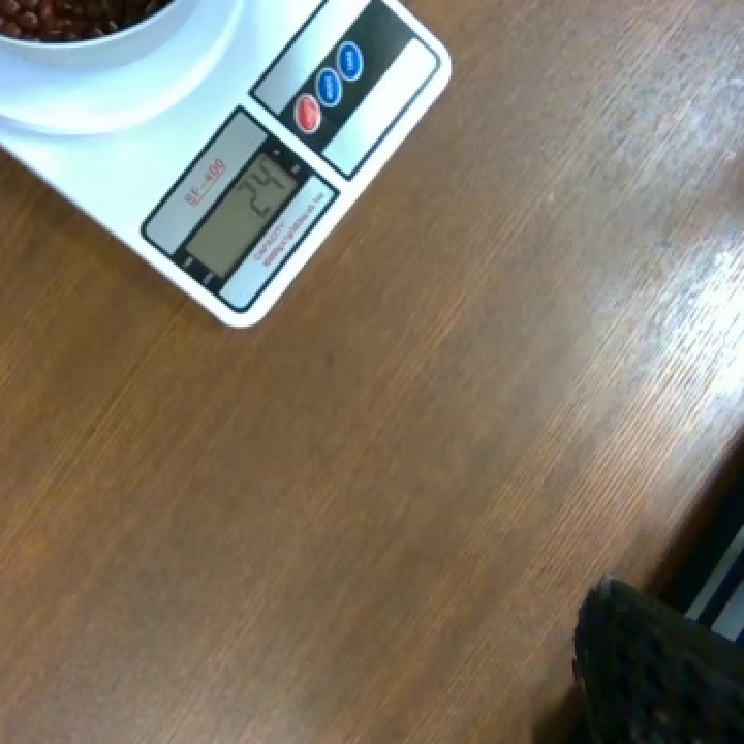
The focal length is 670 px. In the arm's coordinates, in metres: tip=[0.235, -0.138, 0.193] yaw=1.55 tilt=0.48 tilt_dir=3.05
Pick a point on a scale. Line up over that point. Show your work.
Scale: at (218, 141)
Where the gripper would land: (256, 460)
Gap right in the image ≈ -0.017 m
Gap up in the image ≈ 0.134 m
Image right, in the arm's axes = (cos(yaw), sin(yaw)) = (cos(1.55), sin(1.55)) = (0.021, 1.000)
Image up, in the arm's axes = (-sin(yaw), cos(yaw)) = (-1.000, 0.021)
Move = gap right × image right + gap up × image up = -0.017 × (0.021, 1.000) + 0.134 × (-1.000, 0.021) = (-0.134, -0.014) m
New position = tip + move = (0.235, -0.138) + (-0.134, -0.014) = (0.101, -0.152) m
Length of the move = √((-0.134)² + (-0.014)²) = 0.135 m
Lined up before the move (within 0.02 m)? 0.135 ≥ 0.02, so no
